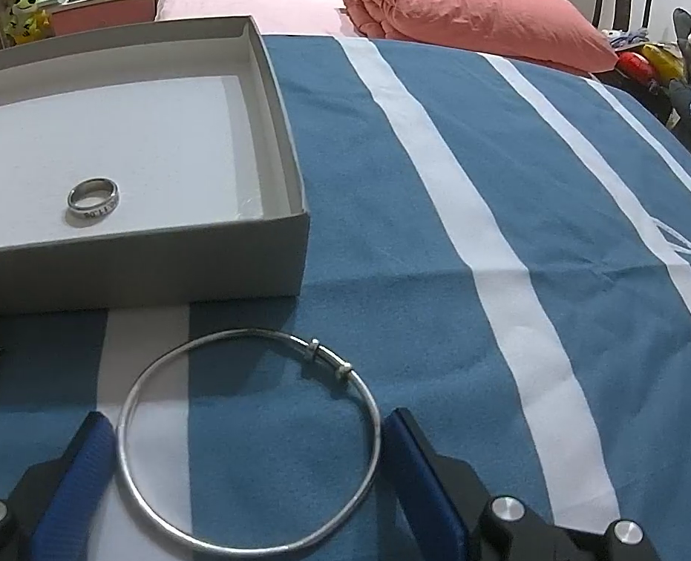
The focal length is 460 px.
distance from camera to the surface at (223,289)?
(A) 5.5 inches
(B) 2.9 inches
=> A
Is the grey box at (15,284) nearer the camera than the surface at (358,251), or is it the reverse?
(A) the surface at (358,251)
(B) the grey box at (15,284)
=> B
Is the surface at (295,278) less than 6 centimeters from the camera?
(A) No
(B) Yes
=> A
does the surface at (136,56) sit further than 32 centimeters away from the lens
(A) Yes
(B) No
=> B
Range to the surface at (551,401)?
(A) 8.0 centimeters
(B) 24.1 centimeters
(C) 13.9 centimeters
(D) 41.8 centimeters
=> C
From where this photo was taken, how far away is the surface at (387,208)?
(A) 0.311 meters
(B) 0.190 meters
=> B
